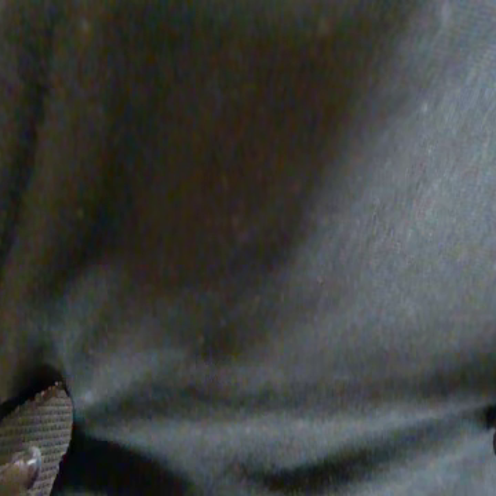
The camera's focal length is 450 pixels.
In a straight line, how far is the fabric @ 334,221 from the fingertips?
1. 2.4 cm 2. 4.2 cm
2
